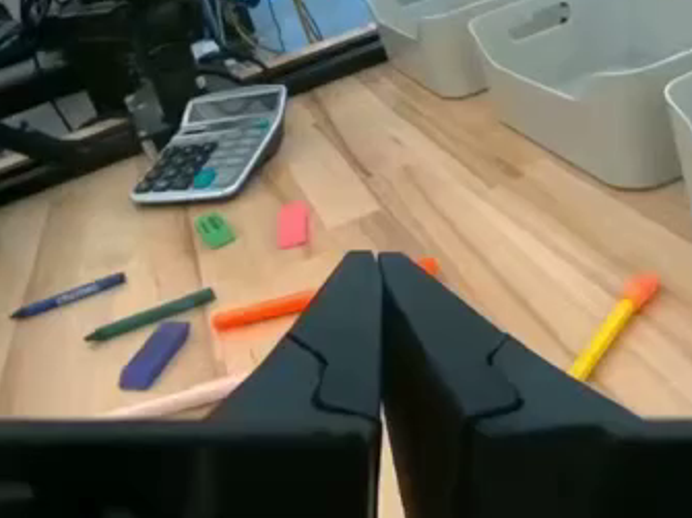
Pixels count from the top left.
Question: If a horizontal line swept up the image from its bottom edge, which would it touch first, the teal crayon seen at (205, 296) or the blue eraser?
Answer: The blue eraser.

Question: If the photo were mistakenly rotated 180 degrees and then flipped left-to-right, which side of centre would the teal crayon be on, left or right?
Answer: Left.

Question: If this image were a map with north pointing down, which of the teal crayon or the blue eraser would lie further north?
Answer: The blue eraser.

Question: If the photo were rotated 180 degrees, which side would the blue eraser end up on, left or right?
Answer: Right.

Question: If the arm jogs its gripper a bit to the left in the camera image, does that move it toward or away from the blue eraser?
Answer: Toward.

